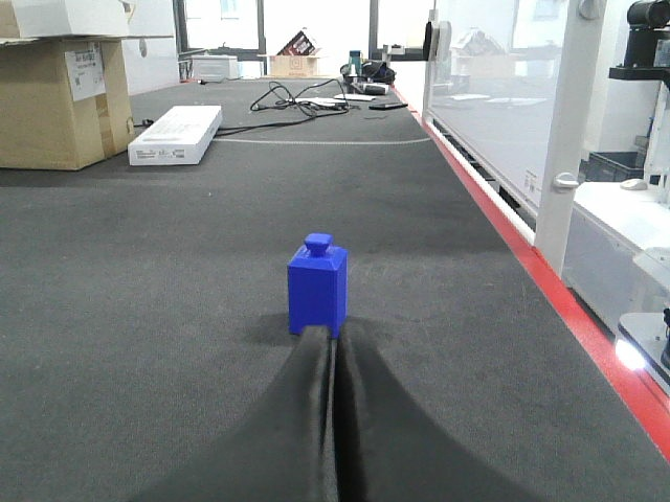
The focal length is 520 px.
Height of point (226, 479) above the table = 203 mm
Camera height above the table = 255 mm
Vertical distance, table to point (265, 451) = 201 mm
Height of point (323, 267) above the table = 69 mm
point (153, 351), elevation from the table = 0 mm
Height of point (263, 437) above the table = 200 mm
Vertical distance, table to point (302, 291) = 45 mm
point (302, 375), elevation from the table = 196 mm
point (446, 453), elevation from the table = 200 mm
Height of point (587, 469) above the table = 0 mm
